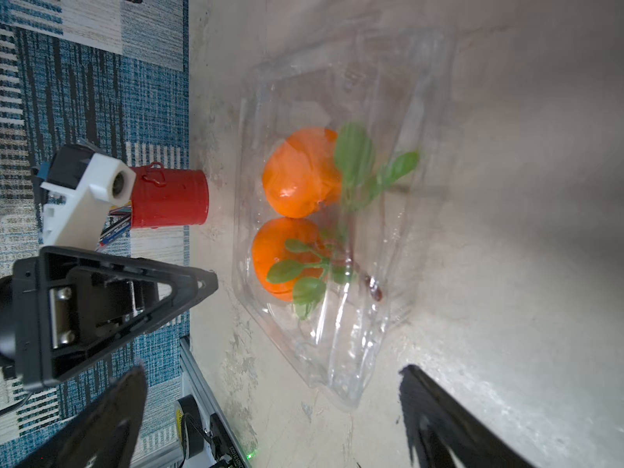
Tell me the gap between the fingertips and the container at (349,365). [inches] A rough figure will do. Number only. 6
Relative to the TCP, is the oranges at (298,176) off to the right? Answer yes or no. Yes
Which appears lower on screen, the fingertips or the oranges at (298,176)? The fingertips
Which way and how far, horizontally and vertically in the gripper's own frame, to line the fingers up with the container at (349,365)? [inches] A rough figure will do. 2 to the right / 4 down
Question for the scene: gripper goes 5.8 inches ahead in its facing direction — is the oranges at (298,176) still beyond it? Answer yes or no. No
